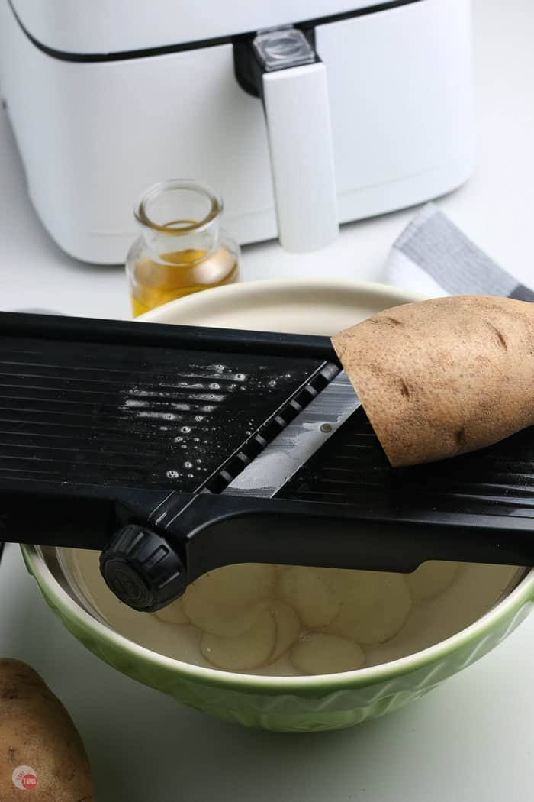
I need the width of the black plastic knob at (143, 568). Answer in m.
0.037
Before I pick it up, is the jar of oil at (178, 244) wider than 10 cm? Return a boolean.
False
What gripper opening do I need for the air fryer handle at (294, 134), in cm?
3.5
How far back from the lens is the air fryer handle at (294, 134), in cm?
91.7
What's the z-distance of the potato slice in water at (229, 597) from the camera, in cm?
80.1
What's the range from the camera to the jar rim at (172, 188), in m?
0.965
